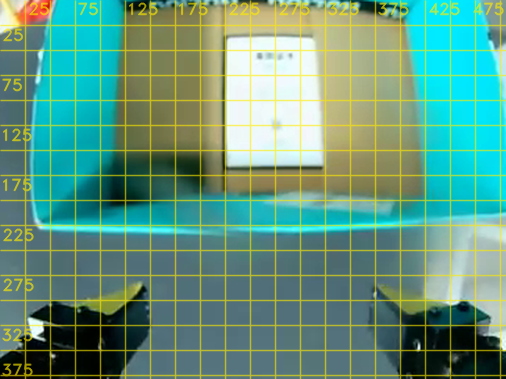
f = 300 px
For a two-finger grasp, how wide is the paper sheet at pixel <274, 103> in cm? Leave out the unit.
11.3

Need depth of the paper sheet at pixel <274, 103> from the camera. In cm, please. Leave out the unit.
34.7

